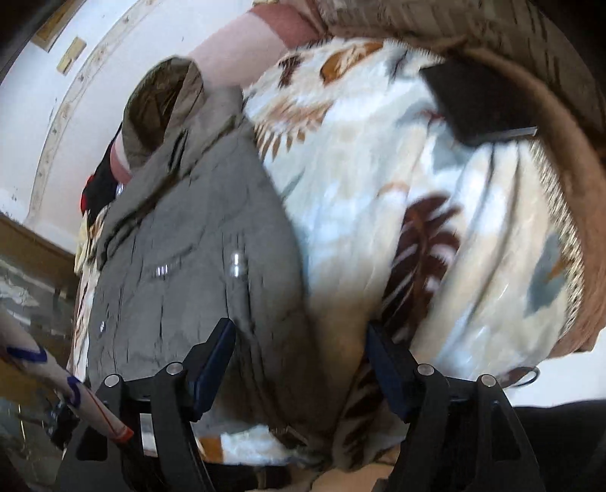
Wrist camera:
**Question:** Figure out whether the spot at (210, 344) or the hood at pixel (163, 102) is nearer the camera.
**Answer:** The spot at (210, 344).

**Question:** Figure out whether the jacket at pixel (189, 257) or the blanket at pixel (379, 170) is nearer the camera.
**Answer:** The blanket.

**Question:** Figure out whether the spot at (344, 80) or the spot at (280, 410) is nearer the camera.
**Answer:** The spot at (280, 410).

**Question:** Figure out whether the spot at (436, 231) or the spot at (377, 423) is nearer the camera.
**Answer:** The spot at (377, 423).

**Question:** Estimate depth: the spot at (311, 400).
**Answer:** 0.110m.

